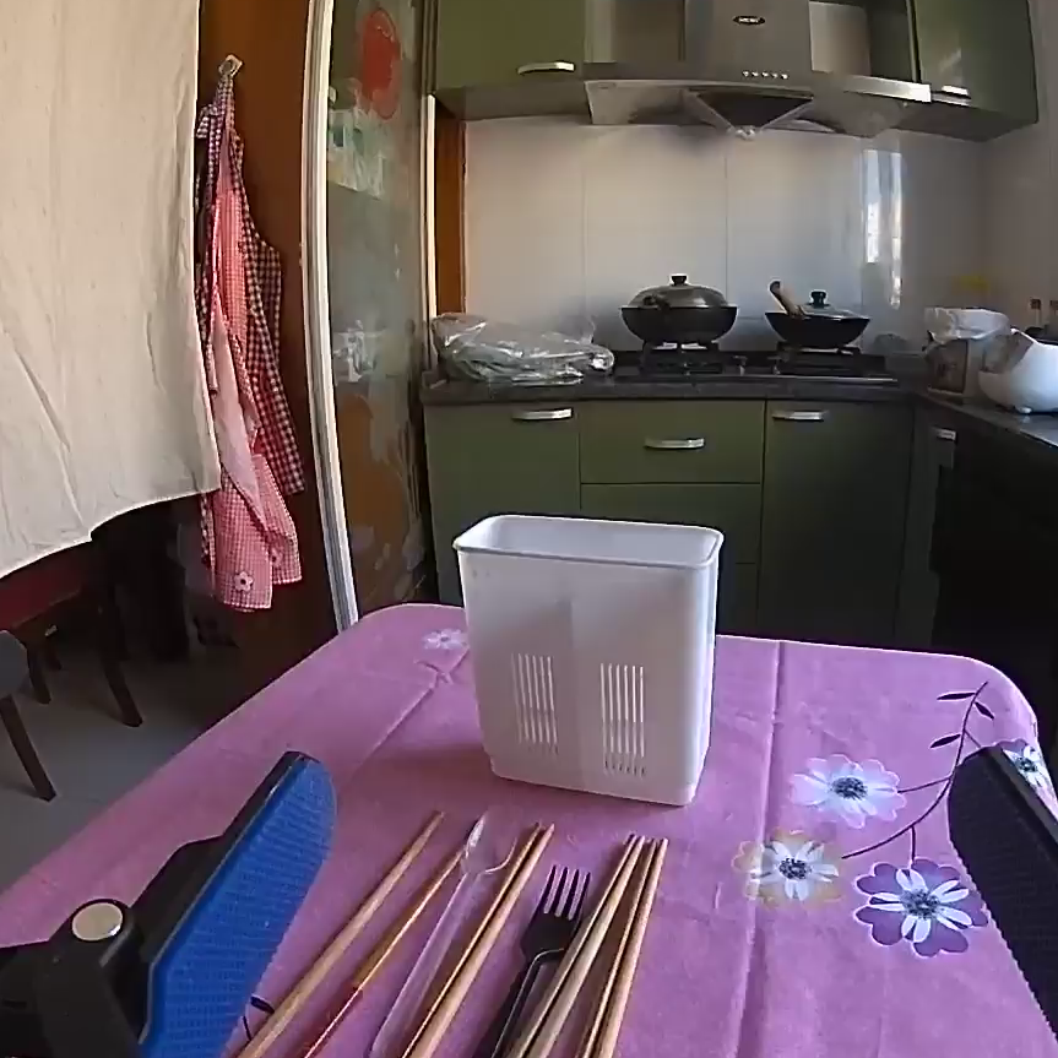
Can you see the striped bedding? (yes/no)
no

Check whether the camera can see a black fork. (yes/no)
yes

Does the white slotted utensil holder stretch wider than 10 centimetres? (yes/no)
yes

